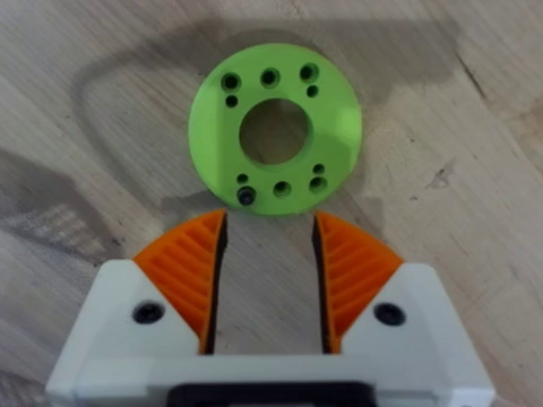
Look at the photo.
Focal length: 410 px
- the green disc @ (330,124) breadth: 8.8 cm
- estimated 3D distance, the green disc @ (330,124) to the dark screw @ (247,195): 5.6 cm
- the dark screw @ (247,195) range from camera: 21.9 cm
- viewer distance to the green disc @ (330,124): 20.9 cm
